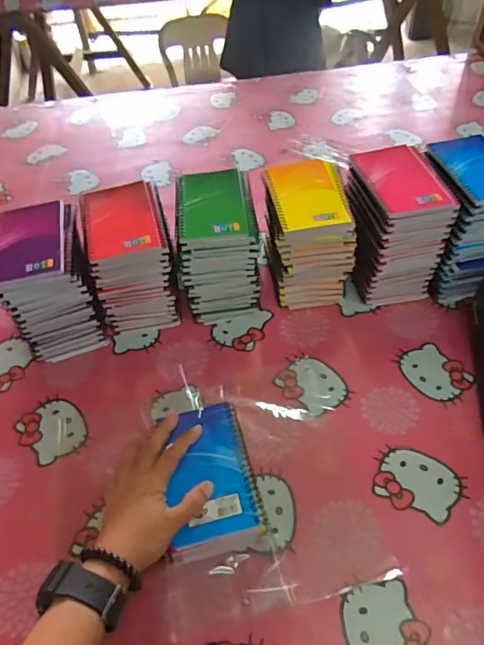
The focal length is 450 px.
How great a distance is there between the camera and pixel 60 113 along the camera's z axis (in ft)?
3.42

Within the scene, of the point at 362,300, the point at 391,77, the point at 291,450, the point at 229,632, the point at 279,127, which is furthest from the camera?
the point at 391,77

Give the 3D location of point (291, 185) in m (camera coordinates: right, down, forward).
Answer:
(0.064, -0.176, 0.578)

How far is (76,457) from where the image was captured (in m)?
0.52

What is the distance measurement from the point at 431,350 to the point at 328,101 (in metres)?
0.68

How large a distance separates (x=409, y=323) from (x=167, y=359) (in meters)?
0.33

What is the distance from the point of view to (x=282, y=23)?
1702 mm

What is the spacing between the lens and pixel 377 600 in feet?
1.39

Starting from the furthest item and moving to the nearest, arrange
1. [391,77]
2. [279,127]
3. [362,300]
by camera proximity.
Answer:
[391,77] > [279,127] > [362,300]

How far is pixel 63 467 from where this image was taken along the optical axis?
516 mm

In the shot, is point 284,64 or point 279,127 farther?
point 284,64

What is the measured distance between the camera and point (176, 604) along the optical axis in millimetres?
424

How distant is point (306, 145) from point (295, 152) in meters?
0.03

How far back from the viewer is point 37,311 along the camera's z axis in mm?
545

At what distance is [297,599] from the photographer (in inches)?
16.91

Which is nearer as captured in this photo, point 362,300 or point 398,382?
point 398,382

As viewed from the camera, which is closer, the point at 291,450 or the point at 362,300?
the point at 291,450

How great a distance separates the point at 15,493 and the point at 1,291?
224 mm

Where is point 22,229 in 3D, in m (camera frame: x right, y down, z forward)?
(-0.262, -0.111, 0.541)

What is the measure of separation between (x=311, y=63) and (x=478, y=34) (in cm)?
79.1

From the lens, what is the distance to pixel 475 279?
0.60 m

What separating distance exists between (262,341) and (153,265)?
0.18 m

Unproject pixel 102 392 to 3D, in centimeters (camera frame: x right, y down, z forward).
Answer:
(-17.6, 8.9, 57.4)
